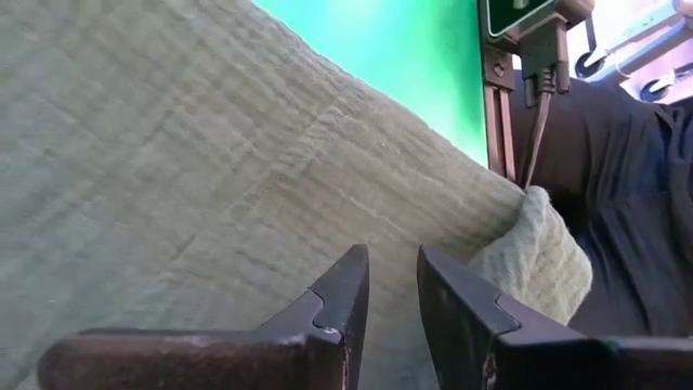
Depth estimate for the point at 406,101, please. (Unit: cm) approx. 17.6 centimetres
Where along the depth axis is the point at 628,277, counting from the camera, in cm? approx. 48.9 centimetres
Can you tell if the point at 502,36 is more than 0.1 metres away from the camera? yes
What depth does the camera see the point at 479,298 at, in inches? approx. 2.7 inches
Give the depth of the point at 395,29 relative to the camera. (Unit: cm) approx. 18.2 centimetres
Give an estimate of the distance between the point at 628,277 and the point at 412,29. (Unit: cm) approx. 51.2 centimetres
